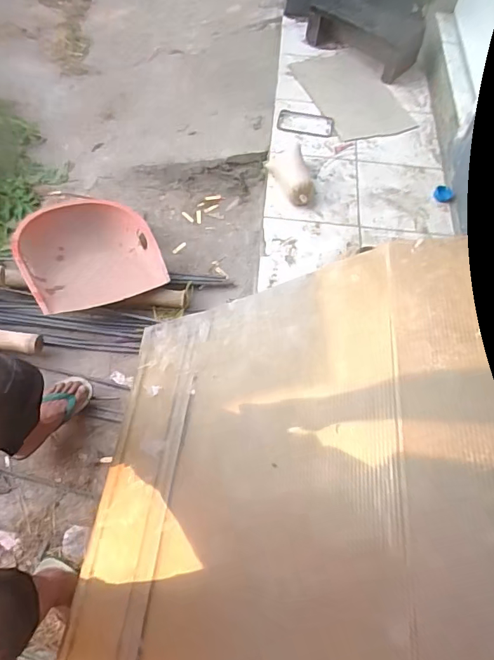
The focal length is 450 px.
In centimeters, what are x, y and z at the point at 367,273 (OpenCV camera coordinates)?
(20.4, -9.5, 75.2)

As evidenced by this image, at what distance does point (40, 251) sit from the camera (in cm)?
148.7

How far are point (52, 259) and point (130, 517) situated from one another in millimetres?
987

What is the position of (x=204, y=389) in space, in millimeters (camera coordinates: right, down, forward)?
(-83, 115, 867)

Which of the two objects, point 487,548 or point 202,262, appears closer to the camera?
point 487,548

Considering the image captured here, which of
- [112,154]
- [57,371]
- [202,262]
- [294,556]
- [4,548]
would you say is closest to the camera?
[294,556]

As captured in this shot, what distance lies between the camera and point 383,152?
1612 mm

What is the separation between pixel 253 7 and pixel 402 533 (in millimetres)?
2559

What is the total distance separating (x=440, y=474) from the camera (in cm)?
54.8

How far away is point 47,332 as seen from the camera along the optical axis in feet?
4.60

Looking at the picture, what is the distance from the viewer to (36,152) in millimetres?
1832

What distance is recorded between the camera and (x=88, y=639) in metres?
0.72

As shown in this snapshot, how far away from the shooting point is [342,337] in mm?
719

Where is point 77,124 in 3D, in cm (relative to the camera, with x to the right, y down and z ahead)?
(-74.2, -89.8, 195.7)

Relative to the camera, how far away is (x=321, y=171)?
1541 mm

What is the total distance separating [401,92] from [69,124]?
4.649ft

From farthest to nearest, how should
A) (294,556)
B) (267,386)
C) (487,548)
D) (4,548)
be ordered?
1. (4,548)
2. (267,386)
3. (294,556)
4. (487,548)

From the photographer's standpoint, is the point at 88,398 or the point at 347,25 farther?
the point at 347,25

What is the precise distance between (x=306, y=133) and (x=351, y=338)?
3.859 ft

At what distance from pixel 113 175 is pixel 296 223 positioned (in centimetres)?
78.7

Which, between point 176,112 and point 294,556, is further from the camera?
point 176,112

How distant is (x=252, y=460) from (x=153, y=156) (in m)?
1.38

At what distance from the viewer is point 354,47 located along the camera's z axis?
6.286 feet
